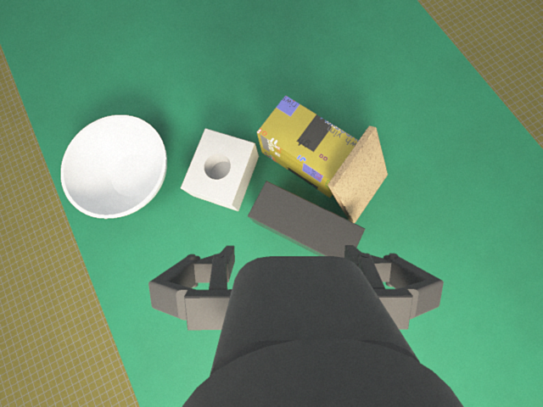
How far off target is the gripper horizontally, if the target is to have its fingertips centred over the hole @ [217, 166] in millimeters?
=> 112 mm
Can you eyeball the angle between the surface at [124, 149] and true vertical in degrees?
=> 50°
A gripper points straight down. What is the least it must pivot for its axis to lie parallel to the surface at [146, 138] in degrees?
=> 39°
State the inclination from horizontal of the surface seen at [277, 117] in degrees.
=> 0°
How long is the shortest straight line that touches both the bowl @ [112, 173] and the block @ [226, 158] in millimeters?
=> 20 mm
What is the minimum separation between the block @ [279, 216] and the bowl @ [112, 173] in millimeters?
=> 97 mm
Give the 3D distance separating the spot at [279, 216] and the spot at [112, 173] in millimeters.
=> 210 mm
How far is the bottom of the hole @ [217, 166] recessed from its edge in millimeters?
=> 23 mm
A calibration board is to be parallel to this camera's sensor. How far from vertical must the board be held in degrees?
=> 78°
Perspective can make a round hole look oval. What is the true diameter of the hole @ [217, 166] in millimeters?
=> 28 mm
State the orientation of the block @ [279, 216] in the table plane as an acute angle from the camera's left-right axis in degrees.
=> 27°
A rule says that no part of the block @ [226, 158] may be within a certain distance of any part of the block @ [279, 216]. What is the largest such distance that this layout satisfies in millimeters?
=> 22 mm
